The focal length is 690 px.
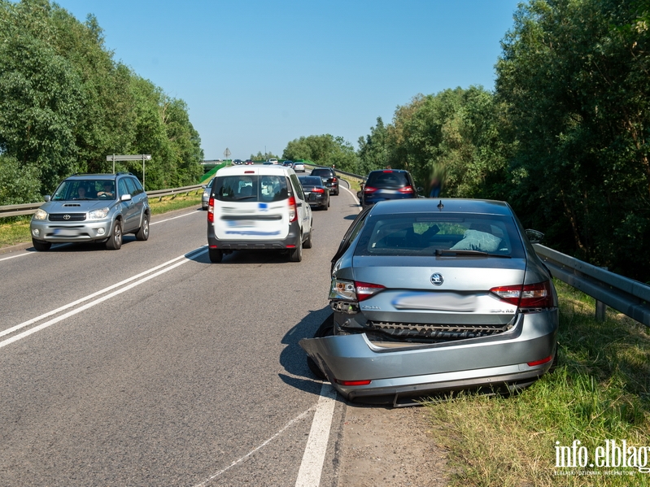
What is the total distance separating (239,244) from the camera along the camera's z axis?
13950 mm

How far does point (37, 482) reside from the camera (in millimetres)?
3929

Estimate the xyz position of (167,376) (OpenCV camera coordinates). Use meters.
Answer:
(-1.39, 1.17, 6.09)

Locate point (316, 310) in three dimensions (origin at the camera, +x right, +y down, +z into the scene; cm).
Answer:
(-12, 87, 909)

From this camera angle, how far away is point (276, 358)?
6.73 metres

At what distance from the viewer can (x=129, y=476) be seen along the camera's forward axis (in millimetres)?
4007

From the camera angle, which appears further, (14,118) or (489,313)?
(14,118)

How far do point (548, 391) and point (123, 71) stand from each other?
5479 centimetres

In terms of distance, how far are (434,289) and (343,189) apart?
62.2 m

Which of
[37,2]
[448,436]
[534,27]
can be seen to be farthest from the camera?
[37,2]

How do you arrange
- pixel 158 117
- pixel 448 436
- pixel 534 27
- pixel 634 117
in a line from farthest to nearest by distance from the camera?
pixel 158 117 → pixel 534 27 → pixel 634 117 → pixel 448 436

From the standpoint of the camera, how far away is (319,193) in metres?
33.0

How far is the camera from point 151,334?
25.5 ft

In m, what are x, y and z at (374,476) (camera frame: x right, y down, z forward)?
(0.29, 1.35, 4.03)

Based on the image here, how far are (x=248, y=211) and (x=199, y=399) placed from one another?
880 cm

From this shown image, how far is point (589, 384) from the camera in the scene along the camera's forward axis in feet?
17.5

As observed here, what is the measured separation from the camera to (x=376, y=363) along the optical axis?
189 inches

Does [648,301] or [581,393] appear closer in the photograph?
[581,393]

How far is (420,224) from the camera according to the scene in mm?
5818

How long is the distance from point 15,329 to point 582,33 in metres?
20.4

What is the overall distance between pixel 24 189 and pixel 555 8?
78.7 feet

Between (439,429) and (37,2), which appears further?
(37,2)

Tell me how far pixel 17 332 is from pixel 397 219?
183 inches
